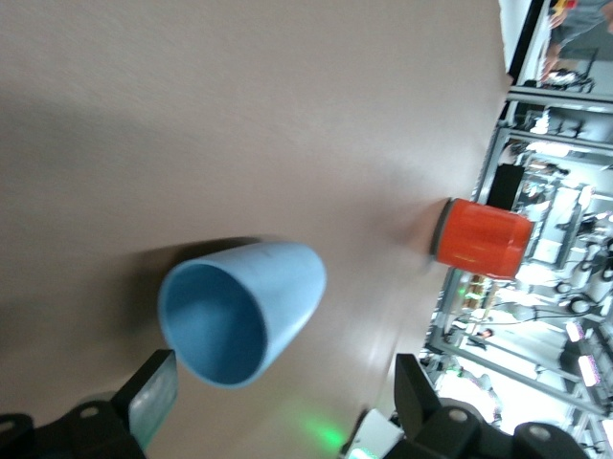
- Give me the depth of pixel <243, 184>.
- I'd say 26.3 cm.
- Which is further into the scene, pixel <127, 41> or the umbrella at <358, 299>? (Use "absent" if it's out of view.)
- absent
